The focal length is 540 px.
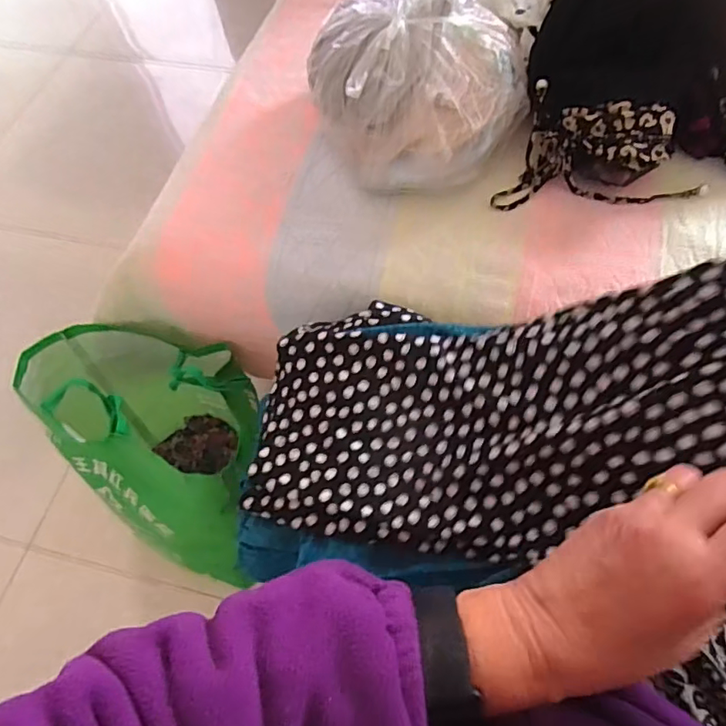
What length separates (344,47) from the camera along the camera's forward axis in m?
0.550

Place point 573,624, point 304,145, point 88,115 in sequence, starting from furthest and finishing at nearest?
point 88,115 > point 304,145 > point 573,624

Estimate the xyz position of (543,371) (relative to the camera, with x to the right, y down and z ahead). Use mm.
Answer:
(128, 6, 378)

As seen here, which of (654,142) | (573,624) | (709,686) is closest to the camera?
(573,624)

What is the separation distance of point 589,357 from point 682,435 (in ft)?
0.246

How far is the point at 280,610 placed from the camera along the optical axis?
244mm

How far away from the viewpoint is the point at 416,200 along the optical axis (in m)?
0.563

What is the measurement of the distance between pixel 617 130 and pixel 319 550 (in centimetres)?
45.2

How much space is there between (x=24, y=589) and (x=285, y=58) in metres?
0.869

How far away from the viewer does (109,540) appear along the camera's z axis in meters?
0.882

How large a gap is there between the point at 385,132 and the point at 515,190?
0.473 feet

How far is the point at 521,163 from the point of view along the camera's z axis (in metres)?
0.553

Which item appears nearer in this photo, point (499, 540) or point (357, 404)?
point (499, 540)

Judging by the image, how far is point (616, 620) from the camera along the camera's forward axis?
0.758 ft

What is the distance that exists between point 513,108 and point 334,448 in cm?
37.5

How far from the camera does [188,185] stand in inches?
24.61

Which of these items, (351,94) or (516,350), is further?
(351,94)

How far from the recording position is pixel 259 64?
0.725m

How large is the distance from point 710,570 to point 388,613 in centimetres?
14.1

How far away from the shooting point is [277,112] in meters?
0.677

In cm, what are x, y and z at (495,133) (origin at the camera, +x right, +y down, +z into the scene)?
(12.9, -22.1, 52.5)

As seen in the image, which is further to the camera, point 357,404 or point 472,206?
point 472,206

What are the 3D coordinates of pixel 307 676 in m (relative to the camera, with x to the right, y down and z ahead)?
(-0.023, 0.129, 0.223)
